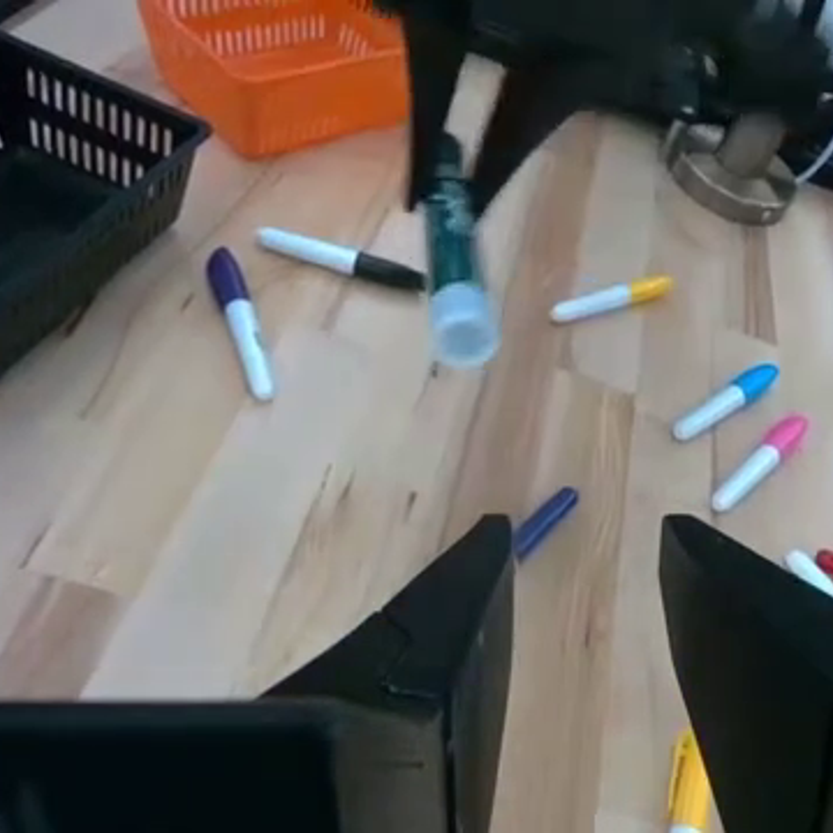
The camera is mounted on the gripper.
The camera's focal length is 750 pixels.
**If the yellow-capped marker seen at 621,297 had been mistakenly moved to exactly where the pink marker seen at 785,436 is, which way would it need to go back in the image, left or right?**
left

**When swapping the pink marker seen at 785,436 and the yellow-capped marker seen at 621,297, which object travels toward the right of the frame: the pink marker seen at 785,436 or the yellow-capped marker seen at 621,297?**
the yellow-capped marker

